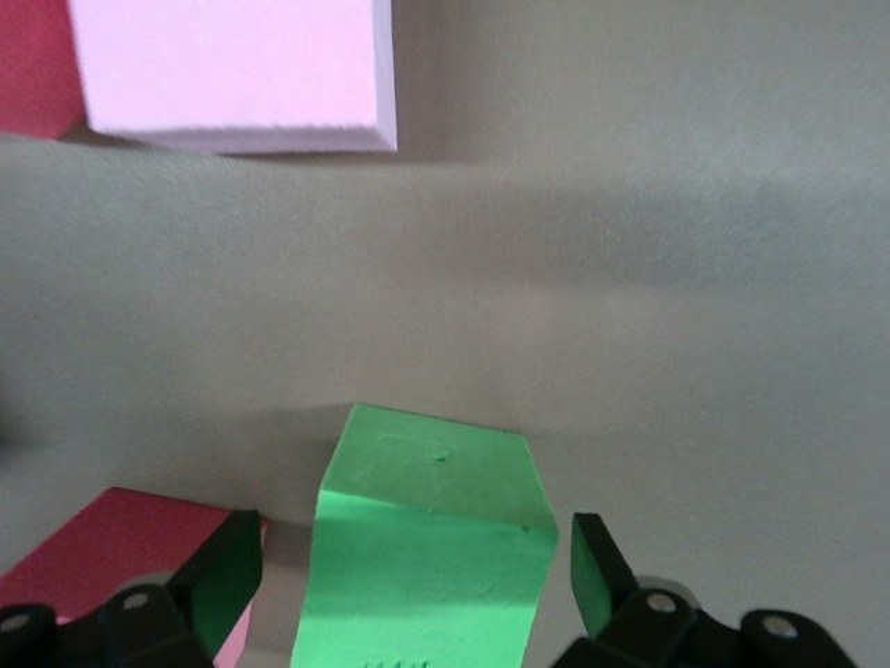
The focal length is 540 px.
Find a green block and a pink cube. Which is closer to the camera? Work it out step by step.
Green block: pixel (434, 535), depth ≈ 13.3 cm
Pink cube: pixel (192, 75), depth ≈ 10.9 cm
Compare the depths: 10.9 < 13.3
Closer: pink cube
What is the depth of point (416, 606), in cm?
13.7
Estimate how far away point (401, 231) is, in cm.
17.4
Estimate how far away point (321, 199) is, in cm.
17.2
